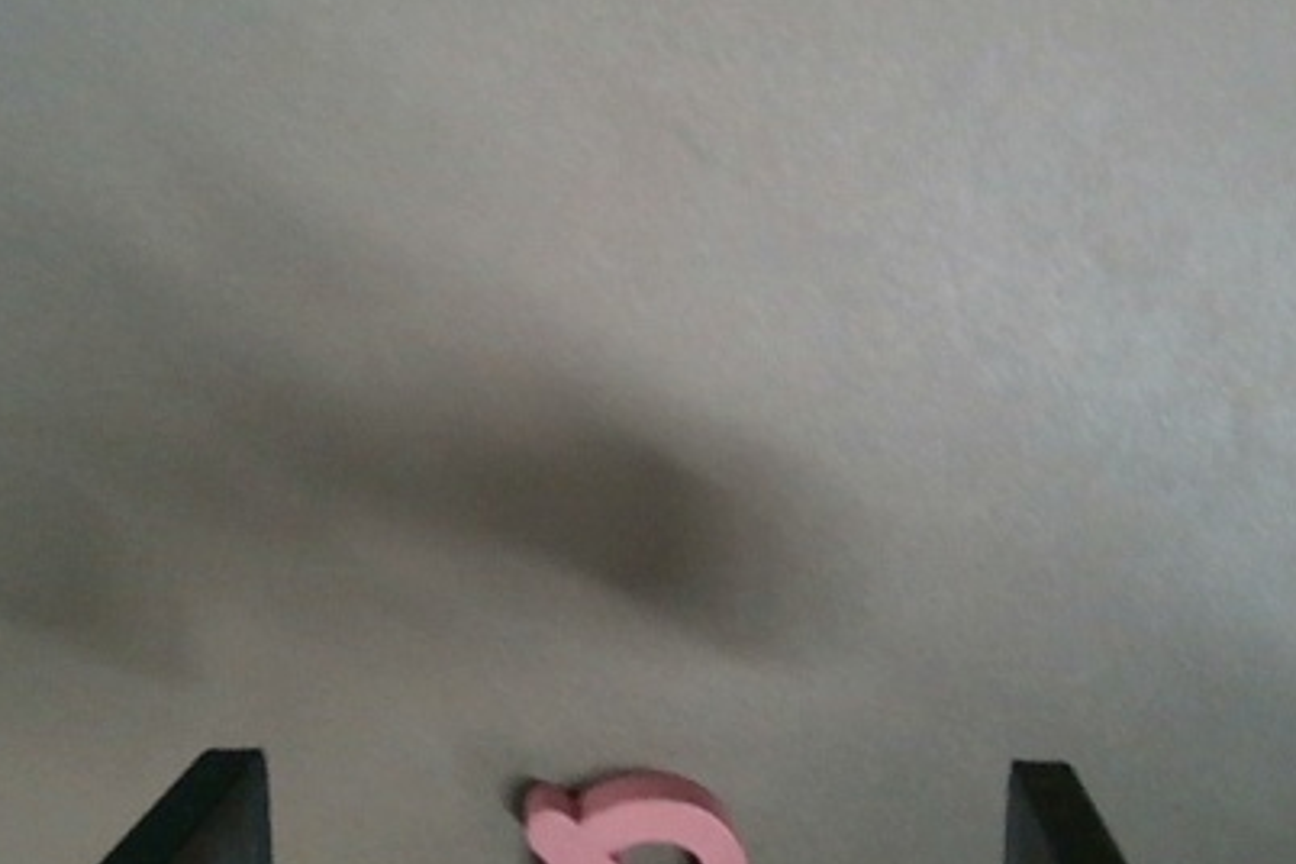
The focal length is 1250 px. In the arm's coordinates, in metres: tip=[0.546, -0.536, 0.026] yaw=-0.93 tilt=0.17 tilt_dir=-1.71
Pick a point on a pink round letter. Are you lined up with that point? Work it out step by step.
Pink round letter: pixel (575, 833)
Where the gripper would land: (628, 702)
Offset right in the picture ≈ -0.009 m
Offset up in the picture ≈ -0.018 m
Picture right, in the arm's axes = (cos(yaw), sin(yaw)) = (cos(-0.93), sin(-0.93)) = (0.598, -0.802)
Picture up, in the arm's axes = (-sin(yaw), cos(yaw)) = (0.802, 0.598)
Move = offset right · picture right + offset up · picture up = -0.009 · (0.598, -0.802) + (-0.018) · (0.802, 0.598) = (-0.020, -0.004) m
Goal = tip + move = (0.546, -0.536) + (-0.020, -0.004) = (0.526, -0.540) m
Distance to move = √((-0.020)² + (-0.004)²) = 0.02040 m
Lined up (within 0.02 m)? 0.02040 ≥ 0.02, so no
